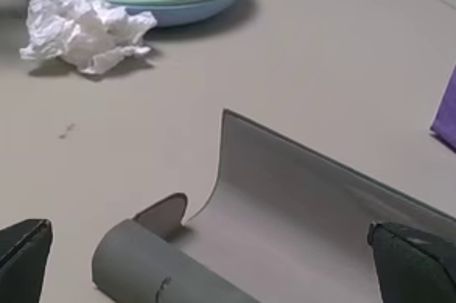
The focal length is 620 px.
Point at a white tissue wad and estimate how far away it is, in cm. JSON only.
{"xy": [89, 33], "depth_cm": 39.4}
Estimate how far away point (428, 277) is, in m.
0.10
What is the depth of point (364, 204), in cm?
25.4
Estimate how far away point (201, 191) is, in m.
0.31
